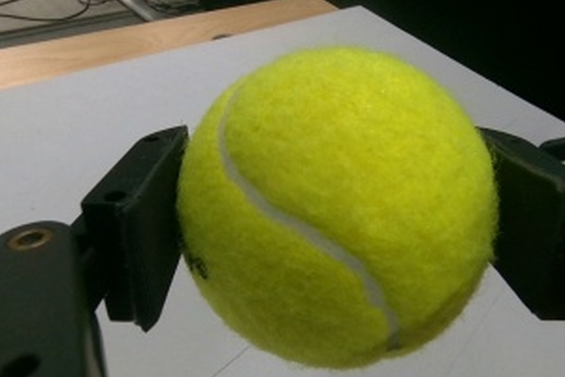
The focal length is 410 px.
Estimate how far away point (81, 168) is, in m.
0.30
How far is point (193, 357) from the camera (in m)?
0.22
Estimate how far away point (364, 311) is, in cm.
5.9
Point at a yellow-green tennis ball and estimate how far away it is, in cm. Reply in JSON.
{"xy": [338, 213], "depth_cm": 5.4}
